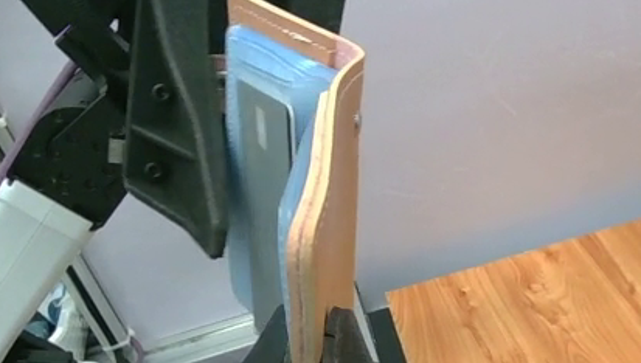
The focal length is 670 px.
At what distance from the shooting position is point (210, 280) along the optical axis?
80.0 centimetres

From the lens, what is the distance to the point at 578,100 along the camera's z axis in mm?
754

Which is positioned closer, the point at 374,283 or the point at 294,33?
the point at 294,33

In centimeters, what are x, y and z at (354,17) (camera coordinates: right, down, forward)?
(3.5, -16.1, 67.9)

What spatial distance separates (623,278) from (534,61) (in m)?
0.26

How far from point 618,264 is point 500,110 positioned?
220 millimetres

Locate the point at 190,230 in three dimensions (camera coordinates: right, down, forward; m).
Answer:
(-0.043, 0.016, 0.221)

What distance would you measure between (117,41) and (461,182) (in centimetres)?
52.7

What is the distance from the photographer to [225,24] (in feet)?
0.78

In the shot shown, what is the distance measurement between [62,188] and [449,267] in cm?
57.5

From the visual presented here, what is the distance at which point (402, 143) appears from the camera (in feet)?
2.46

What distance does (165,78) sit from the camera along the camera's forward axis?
24.2 centimetres

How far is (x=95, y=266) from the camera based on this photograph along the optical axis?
0.77 meters

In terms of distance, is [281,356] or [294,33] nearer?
[281,356]

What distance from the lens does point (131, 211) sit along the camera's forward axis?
0.74 m

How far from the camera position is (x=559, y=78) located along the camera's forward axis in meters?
0.74

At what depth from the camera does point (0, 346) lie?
41.4 centimetres

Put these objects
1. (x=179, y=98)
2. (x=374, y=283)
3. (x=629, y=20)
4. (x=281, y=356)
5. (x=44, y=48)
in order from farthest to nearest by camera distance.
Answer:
1. (x=374, y=283)
2. (x=629, y=20)
3. (x=44, y=48)
4. (x=179, y=98)
5. (x=281, y=356)

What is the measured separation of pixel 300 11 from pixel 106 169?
0.15 metres

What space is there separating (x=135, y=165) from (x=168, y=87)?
0.108 feet

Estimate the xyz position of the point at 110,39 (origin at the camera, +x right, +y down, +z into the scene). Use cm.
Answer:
(-10.0, -6.7, 32.9)

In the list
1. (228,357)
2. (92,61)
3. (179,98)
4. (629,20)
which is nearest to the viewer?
(179,98)

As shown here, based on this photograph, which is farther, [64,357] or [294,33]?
[64,357]
